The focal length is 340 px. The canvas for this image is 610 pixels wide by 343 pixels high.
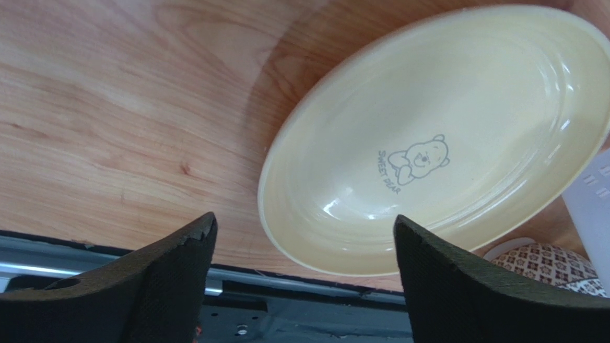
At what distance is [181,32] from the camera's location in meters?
0.14

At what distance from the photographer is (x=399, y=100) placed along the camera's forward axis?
182mm

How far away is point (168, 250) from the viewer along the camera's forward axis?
0.10 m

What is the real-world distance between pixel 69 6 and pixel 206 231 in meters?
0.10

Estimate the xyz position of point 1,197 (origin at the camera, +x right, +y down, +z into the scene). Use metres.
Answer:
(-0.164, 0.014, 0.181)

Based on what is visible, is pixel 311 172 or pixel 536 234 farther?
pixel 536 234

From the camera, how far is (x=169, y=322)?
9.9 cm

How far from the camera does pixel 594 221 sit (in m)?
0.22

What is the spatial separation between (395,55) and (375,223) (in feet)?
0.45

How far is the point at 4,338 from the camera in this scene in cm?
4.9

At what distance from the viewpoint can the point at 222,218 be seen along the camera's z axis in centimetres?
22.6

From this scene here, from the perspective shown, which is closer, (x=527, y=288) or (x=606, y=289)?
(x=527, y=288)

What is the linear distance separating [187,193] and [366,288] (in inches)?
9.49

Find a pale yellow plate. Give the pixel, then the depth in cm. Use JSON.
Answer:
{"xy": [446, 135], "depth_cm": 20.7}

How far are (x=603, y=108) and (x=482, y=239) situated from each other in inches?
4.62

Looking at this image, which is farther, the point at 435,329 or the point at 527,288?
the point at 435,329

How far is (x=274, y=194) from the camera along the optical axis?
0.657 ft

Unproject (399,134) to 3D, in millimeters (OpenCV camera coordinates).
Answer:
(56, -21, 199)
